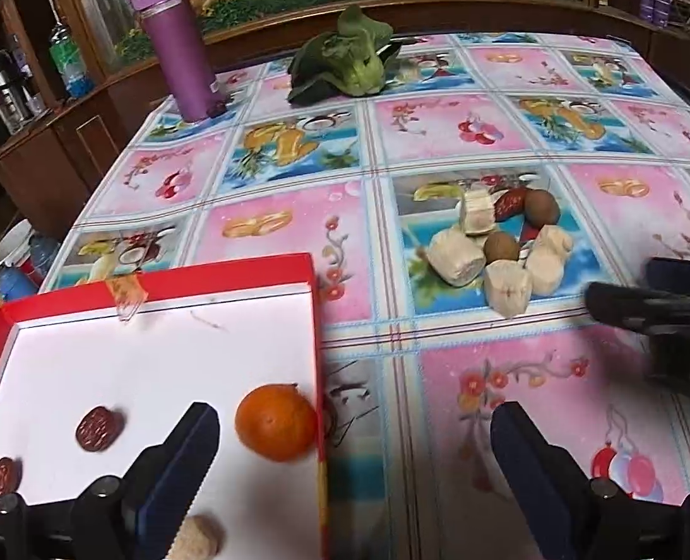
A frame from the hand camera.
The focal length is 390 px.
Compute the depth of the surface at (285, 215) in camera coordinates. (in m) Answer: 0.279 metres
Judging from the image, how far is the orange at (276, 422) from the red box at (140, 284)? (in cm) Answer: 13.0 centimetres
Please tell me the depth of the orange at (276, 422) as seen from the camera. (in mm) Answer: 142 millimetres
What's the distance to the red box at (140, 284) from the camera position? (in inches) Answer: 8.3 inches
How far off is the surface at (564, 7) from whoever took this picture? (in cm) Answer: 95.1 centimetres
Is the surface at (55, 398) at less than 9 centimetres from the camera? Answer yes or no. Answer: no
